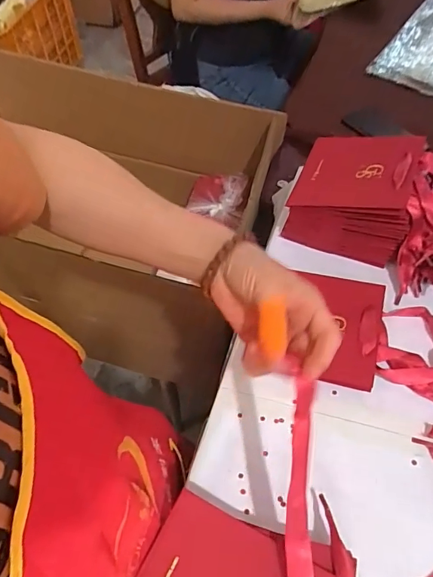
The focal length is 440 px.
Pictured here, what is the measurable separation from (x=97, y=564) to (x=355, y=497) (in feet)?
0.909

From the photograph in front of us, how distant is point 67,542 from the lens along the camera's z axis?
18.8 cm

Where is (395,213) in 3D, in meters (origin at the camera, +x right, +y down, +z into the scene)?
(0.202, -0.084, 0.501)

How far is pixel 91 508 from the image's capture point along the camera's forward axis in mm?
218

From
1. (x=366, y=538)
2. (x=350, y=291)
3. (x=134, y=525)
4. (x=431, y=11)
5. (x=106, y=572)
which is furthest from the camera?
(x=431, y=11)

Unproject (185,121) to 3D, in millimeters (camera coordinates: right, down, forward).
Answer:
(-61, -326, 880)

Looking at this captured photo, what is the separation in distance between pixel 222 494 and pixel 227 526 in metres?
0.057

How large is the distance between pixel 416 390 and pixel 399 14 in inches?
43.49

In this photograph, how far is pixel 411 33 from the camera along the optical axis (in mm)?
1074

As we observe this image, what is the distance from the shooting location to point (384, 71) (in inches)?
39.02

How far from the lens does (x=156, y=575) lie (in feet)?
1.033

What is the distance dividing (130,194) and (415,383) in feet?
1.140

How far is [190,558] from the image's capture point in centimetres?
32.7

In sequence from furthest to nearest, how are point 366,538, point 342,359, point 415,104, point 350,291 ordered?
point 415,104 → point 350,291 → point 342,359 → point 366,538

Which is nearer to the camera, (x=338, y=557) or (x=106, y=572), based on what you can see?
(x=106, y=572)

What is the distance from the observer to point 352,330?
49.1 centimetres

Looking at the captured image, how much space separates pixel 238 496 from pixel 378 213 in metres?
0.345

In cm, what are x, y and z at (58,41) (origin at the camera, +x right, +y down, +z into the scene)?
(-84.0, -130.6, 241.2)

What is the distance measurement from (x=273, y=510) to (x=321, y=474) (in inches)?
2.34

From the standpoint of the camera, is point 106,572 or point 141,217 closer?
point 106,572

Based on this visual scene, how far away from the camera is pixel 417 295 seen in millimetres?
541

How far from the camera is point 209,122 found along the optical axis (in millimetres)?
858

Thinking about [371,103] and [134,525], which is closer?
[134,525]
